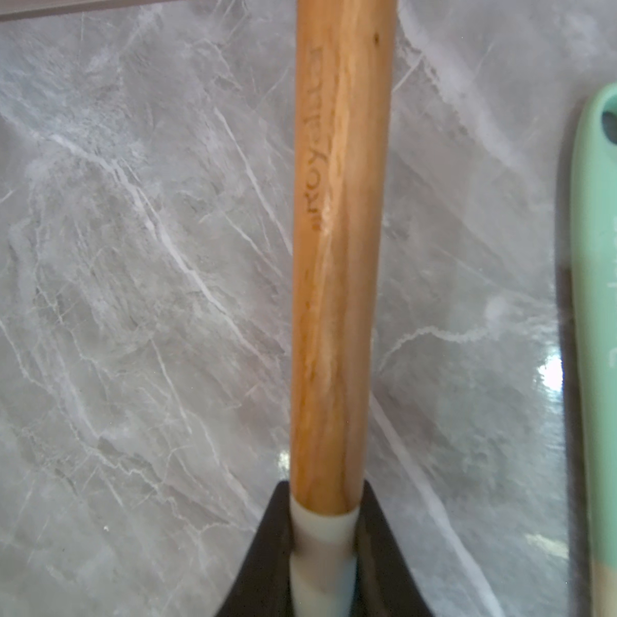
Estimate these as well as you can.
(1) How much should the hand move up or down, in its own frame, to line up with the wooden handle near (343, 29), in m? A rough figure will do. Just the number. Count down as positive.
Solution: -0.10
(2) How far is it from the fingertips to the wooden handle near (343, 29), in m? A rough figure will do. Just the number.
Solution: 0.10
